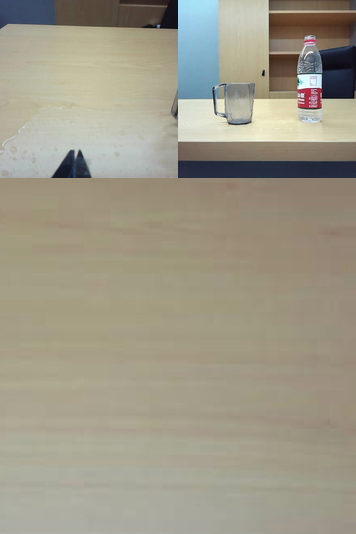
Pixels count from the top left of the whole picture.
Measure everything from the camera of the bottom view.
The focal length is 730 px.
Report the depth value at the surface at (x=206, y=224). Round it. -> From the viewpoint of this photo, the surface at (x=206, y=224) is 51 cm away.
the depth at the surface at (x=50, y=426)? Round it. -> From the lens, the surface at (x=50, y=426) is about 31 cm away.
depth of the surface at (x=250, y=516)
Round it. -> The surface at (x=250, y=516) is at a depth of 28 cm.
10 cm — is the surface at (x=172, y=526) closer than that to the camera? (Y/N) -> N.
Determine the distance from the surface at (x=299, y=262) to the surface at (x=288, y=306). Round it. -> The surface at (x=288, y=306) lies at a distance from the surface at (x=299, y=262) of about 6 cm.
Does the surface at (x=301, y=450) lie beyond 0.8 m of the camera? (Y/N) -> N.
